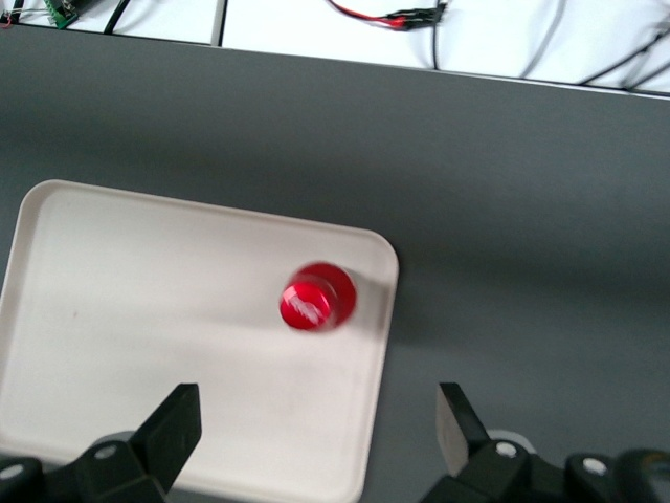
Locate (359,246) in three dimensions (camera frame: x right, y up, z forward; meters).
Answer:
(0.019, 0.005, 0.392)

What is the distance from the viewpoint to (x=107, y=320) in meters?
0.397

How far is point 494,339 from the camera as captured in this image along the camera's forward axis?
0.385 metres

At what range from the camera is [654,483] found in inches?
3.43

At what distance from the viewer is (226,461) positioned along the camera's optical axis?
1.263 feet

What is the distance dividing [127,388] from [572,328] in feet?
1.427

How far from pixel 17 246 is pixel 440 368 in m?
0.435

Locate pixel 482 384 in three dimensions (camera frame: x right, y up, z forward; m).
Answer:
(0.135, -0.126, 0.383)

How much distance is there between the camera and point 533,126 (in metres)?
0.396

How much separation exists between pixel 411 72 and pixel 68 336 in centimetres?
43.2

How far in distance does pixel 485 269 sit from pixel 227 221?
256 mm

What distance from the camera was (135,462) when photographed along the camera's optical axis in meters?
0.101

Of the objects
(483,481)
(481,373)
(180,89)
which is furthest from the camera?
(180,89)

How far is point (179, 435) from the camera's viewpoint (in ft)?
0.409

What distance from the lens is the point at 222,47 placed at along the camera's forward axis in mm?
411

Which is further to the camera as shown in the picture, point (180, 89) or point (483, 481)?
point (180, 89)

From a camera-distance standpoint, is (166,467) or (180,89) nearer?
(166,467)
